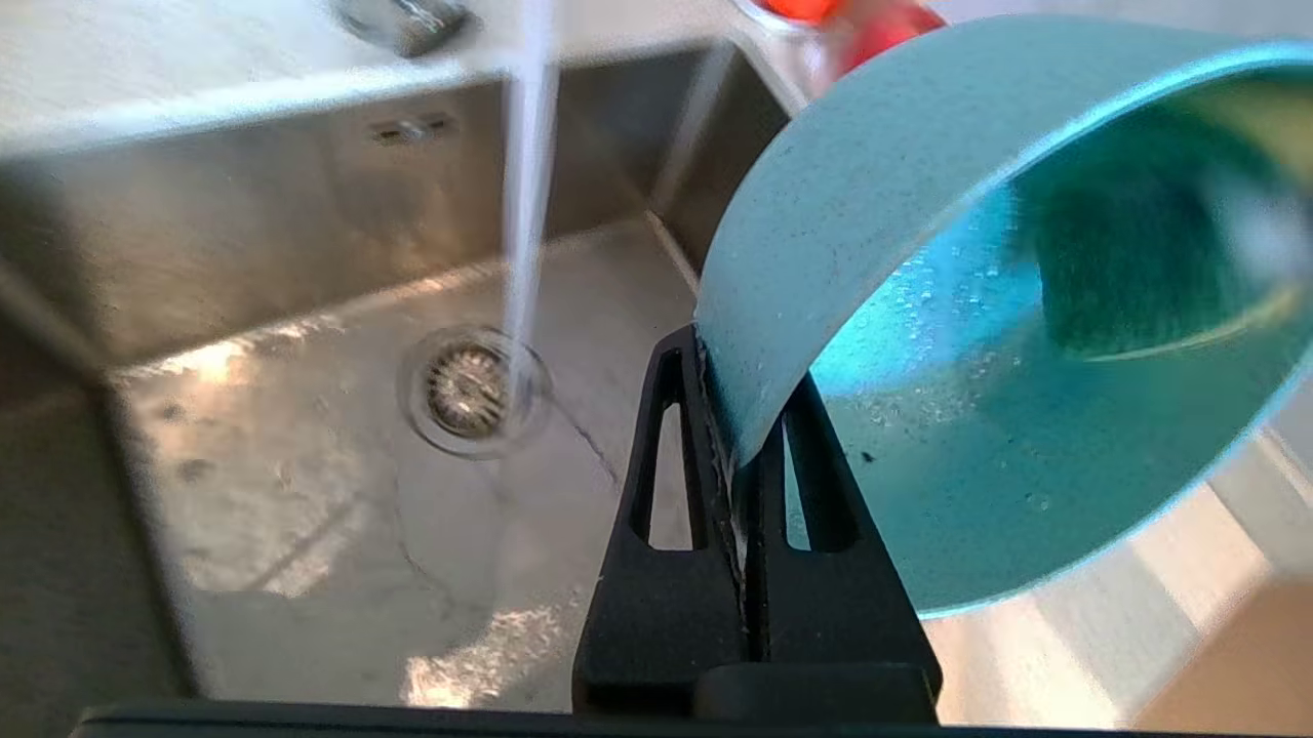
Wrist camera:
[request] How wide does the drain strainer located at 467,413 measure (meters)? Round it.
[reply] 0.12 m.
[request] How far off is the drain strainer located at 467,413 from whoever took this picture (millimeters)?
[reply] 538 mm.
